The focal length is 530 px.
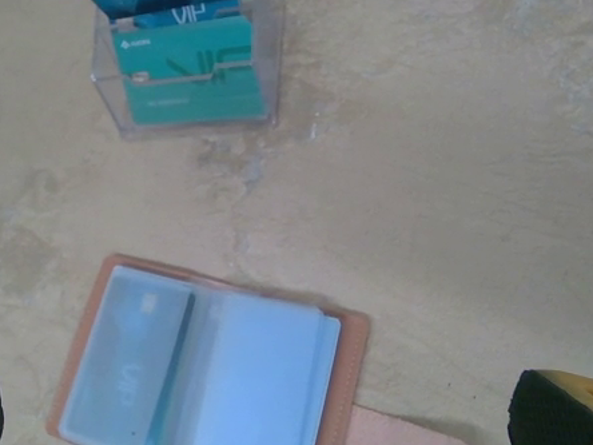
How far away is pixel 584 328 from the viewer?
0.828 feet

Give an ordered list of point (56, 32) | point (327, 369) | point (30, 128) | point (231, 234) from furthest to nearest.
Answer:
1. point (56, 32)
2. point (30, 128)
3. point (231, 234)
4. point (327, 369)

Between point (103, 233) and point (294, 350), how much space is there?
14.4 cm

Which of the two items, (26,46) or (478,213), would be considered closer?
(478,213)

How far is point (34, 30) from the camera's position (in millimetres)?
391

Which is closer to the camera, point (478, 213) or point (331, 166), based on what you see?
point (478, 213)

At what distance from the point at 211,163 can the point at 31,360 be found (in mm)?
160

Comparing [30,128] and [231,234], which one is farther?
[30,128]

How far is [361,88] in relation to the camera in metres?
0.315

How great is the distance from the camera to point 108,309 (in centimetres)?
29.5

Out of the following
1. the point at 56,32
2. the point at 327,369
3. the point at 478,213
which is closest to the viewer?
the point at 327,369

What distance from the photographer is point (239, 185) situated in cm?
31.1

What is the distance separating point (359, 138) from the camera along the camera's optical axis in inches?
12.00

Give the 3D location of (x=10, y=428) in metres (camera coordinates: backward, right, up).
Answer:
(-0.293, -0.166, -0.119)

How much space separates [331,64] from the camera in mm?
324

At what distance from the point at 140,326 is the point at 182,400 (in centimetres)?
4.7

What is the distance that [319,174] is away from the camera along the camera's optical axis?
0.994ft

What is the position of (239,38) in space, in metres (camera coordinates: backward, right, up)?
(-0.290, -0.032, 0.104)

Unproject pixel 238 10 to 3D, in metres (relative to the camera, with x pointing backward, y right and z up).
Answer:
(-0.294, -0.033, 0.121)

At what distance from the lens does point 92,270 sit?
314 millimetres

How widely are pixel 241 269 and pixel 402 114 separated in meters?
0.127

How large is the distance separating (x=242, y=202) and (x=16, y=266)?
15.6cm

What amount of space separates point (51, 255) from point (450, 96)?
0.260m
